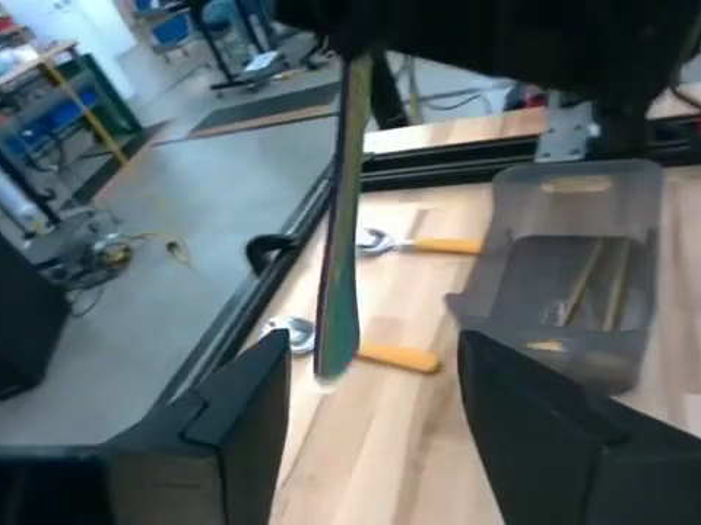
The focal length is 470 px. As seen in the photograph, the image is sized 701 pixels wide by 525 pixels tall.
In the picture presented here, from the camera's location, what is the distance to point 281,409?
90 millimetres

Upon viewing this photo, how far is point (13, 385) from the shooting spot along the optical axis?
2045 mm

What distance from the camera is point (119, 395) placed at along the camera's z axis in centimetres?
186.5

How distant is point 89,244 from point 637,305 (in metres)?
3.20

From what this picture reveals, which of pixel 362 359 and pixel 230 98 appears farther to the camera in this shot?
pixel 230 98

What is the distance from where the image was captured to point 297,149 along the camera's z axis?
3.09 m

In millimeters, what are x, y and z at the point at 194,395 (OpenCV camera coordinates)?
(-24, 20, 70)

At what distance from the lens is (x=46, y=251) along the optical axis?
2.93 m

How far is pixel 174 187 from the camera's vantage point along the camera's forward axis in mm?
3305

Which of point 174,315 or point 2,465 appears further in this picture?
point 174,315

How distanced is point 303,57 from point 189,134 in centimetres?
125.8

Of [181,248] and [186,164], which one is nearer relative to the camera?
[181,248]

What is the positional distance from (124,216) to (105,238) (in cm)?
31.0

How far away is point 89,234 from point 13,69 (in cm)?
161.1

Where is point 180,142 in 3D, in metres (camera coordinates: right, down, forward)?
(-1.459, -1.030, 3.992)

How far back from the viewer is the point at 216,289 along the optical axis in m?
2.21

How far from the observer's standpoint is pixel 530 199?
491 millimetres
